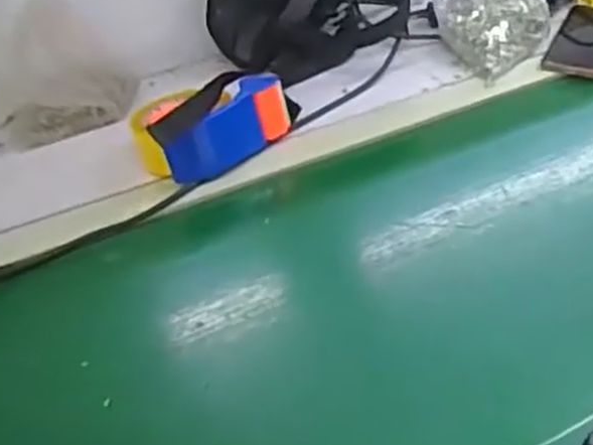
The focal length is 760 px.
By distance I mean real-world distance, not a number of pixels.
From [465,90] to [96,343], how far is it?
1.659ft

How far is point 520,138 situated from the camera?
0.911 meters

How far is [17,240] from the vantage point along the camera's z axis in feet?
2.487

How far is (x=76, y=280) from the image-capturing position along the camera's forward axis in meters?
0.772

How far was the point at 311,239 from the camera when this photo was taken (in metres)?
0.908

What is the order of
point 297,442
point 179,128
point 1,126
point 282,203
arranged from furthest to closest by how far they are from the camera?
point 297,442 → point 1,126 → point 282,203 → point 179,128

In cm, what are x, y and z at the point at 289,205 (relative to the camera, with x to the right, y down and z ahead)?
(-0.6, -1.9, 86.7)

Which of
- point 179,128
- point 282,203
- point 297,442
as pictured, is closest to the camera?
point 179,128

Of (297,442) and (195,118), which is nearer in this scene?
(195,118)

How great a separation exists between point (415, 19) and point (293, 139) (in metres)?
0.303

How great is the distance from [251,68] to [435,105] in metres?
0.244

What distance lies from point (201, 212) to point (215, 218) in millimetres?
19

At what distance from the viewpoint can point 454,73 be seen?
909 millimetres

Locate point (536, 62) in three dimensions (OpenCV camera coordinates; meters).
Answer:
(0.295, -0.197, 0.905)

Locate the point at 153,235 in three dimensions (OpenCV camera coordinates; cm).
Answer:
(-14.0, 1.3, 78.6)

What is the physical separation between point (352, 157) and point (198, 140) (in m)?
0.185

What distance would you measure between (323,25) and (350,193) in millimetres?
282

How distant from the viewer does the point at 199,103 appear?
2.578 feet

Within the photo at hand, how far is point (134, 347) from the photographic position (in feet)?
2.913

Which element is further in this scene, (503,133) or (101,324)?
(503,133)

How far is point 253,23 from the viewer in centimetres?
101.0

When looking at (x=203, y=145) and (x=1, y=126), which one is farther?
(x=1, y=126)

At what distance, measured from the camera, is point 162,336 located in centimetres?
88.9
